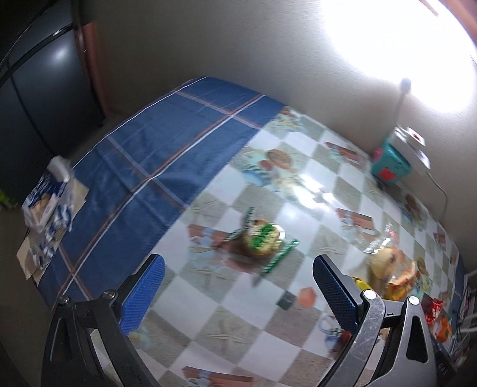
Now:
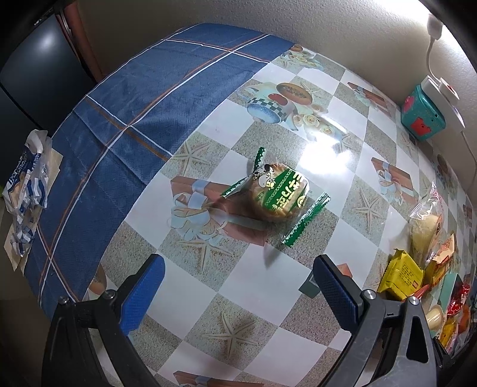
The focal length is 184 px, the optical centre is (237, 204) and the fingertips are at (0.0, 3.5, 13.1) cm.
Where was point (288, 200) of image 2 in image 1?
[267, 243]
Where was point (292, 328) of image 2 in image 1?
[273, 332]
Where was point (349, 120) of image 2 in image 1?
[320, 178]
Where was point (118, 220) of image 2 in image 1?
[145, 252]
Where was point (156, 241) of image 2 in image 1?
[176, 268]
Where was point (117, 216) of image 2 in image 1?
[144, 249]
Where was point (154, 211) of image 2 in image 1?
[175, 247]
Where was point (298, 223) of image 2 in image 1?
[275, 259]
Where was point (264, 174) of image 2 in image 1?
[252, 226]
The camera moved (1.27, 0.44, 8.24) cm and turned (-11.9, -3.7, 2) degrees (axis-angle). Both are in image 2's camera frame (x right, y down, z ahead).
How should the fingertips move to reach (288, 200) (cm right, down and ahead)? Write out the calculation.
Match in image 1: (267, 243)
Lens distortion: small
Without the rotation = (267, 243) rotated by (11.9, 3.7, -2) degrees = (279, 203)
Shift in x = 279 - 288 = -9 px, too small to triangulate
Estimated depth ≈ 15.1 cm
Right of the camera = (x - centre x) × depth / focal length = (288 - 237) × 15.1 / 184 = 4.2 cm
Down from the camera = (y - centre y) × depth / focal length = (200 - 204) × 15.1 / 184 = -0.3 cm
From the fingertips = (right, down, depth) - fingertips = (4.2, -0.3, 15.1) - (0.0, 3.5, 13.1) = (4.2, -3.8, 2.0) cm
If I closed now, would that point be between the fingertips? no
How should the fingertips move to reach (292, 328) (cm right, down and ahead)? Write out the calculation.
Match in image 1: (273, 332)
Lens distortion: too large to triangulate
Estimated depth ≈ 13.9 cm
Right of the camera ≈ 5.2 cm
Down from the camera ≈ 11.7 cm
From the fingertips = (right, down, depth) - fingertips = (5.2, 11.7, 13.9) - (0.0, 3.5, 13.1) = (5.2, 8.2, 0.8) cm
If I closed now, would that point be between the fingertips? no
